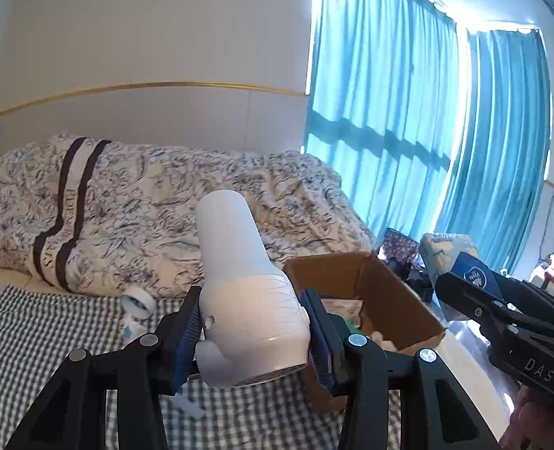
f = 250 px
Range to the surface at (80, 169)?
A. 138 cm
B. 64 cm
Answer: B. 64 cm
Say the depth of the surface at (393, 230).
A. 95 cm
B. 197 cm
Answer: B. 197 cm
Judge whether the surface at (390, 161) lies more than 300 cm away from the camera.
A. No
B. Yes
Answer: A. No
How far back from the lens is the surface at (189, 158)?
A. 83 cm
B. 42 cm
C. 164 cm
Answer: A. 83 cm
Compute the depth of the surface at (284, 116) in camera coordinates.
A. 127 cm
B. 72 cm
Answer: A. 127 cm
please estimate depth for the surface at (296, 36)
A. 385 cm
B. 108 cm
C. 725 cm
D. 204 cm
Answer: B. 108 cm
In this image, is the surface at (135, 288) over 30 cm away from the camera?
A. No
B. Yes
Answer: B. Yes
